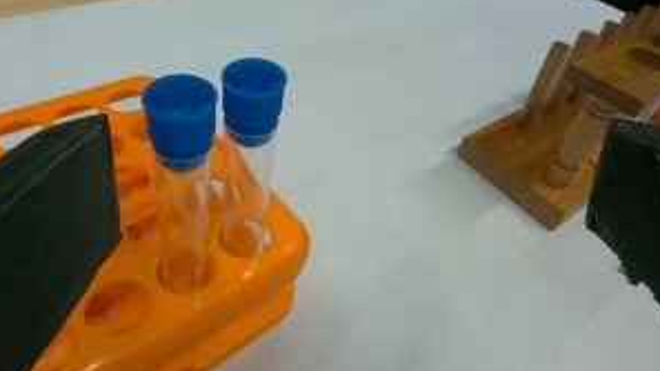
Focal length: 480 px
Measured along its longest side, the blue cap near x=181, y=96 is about 2cm.
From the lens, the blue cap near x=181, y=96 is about 11cm away.
